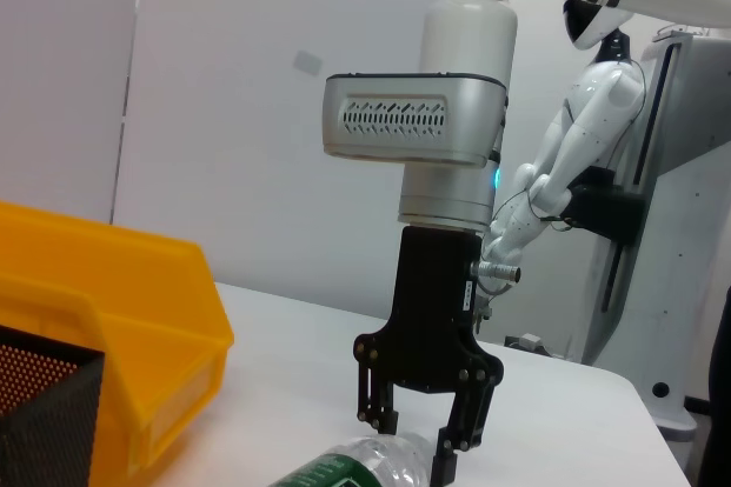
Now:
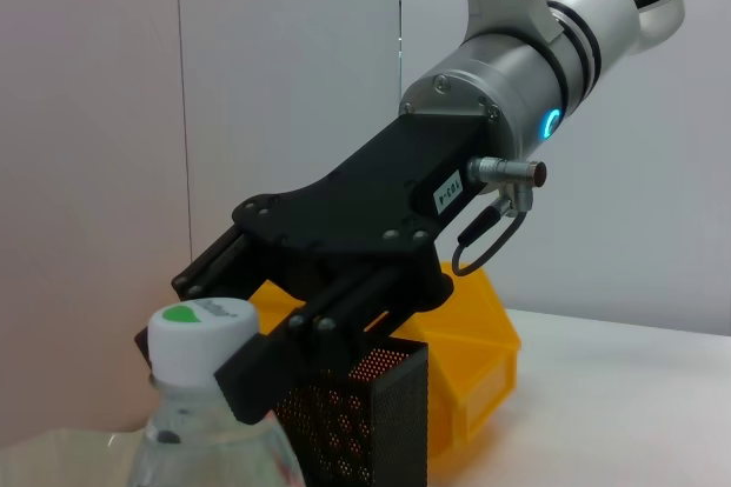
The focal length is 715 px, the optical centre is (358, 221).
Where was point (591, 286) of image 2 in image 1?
[317, 266]
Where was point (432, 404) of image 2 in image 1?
[106, 422]
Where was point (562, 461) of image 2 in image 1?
[259, 479]
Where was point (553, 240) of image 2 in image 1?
[286, 214]
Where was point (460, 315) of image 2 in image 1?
[166, 300]
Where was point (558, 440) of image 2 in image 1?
[259, 451]
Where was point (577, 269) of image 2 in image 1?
[306, 248]
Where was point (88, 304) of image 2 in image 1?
out of view
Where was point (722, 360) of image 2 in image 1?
hidden
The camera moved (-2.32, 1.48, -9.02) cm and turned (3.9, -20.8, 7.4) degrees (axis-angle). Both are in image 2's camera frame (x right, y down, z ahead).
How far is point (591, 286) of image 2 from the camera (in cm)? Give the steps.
Same point in image 1: (317, 266)
Lens distortion: small
Corrected for the turn = (317, 266) rotated by (-3.9, 20.8, -7.4) degrees = (594, 307)
Shift in y = 307 − 286 = 21 px
Pixels from centre = 307 − 221 = 86 px
Depth = (focal length × move down − pixels from centre × move ahead) / shift = (715 × 1.48 − 86 × (-9.02)) / 21 = (1058.2 − (-775.72)) / 21 = 1833.92 / 21 = 87.3 cm
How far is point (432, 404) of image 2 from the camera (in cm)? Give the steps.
Same point in image 1: (106, 422)
Lens distortion: small
Corrected for the turn = (106, 422) rotated by (-3.9, 20.8, -7.4) degrees = (402, 478)
Shift in y = 478 − 404 = 74 px
Pixels from centre = 478 − 221 = 257 px
Depth = (focal length × move down − pixels from centre × move ahead) / shift = (715 × 1.48 − 257 × (-9.02)) / 74 = (1058.2 − (-2318.14)) / 74 = 3376.34 / 74 = 45.6 cm
